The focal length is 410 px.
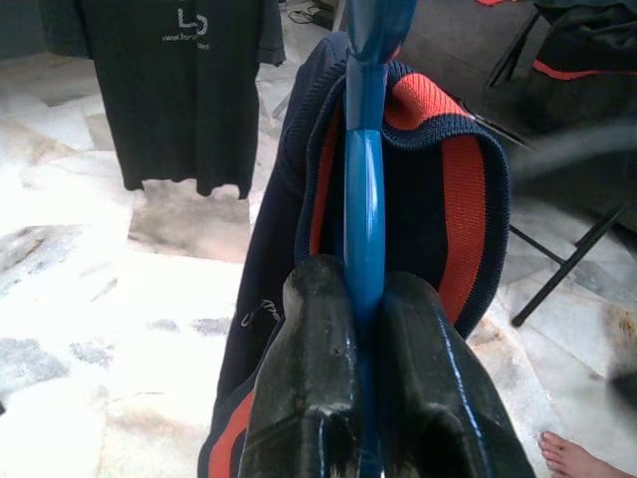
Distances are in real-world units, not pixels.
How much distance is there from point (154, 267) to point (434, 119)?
3.261 ft

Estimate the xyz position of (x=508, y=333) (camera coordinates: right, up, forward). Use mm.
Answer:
(472, -229, 1018)

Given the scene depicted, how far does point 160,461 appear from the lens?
71.8cm

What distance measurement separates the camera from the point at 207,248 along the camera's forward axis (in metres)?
1.039

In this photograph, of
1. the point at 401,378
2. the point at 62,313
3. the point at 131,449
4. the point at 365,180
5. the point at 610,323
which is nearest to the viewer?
the point at 401,378

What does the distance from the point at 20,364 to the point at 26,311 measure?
0.127 metres

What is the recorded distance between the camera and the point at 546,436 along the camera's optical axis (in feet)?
2.762

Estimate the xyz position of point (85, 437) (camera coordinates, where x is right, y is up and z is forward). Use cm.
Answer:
(-42.9, -35.2, 72.5)

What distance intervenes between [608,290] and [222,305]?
1.088m

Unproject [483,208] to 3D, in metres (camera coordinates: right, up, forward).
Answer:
(0.039, 0.008, 0.096)

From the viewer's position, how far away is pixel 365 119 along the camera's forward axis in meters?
0.087

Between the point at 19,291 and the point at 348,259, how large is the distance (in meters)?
1.065

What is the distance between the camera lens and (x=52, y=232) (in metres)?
1.012

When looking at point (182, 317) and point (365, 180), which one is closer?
point (365, 180)

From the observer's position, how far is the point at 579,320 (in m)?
1.076

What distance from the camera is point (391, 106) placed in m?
0.099

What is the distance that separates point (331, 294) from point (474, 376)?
2.9cm

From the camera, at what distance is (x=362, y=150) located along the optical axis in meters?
0.087

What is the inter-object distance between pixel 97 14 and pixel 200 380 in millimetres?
709

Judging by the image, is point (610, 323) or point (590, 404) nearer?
point (590, 404)

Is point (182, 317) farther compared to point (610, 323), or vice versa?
point (610, 323)

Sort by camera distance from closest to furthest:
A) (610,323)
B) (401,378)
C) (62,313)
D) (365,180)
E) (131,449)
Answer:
(401,378), (365,180), (131,449), (62,313), (610,323)

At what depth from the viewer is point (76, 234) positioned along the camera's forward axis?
3.334 feet
